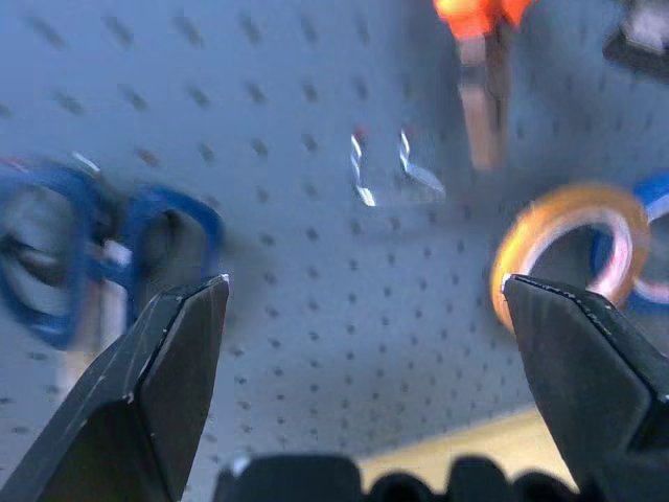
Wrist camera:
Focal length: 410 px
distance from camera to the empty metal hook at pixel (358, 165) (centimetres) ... 20
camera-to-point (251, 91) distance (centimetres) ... 17
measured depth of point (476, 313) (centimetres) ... 28
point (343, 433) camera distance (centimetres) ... 30
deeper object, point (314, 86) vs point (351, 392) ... point (351, 392)
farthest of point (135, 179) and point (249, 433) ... point (249, 433)
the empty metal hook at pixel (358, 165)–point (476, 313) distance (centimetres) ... 14
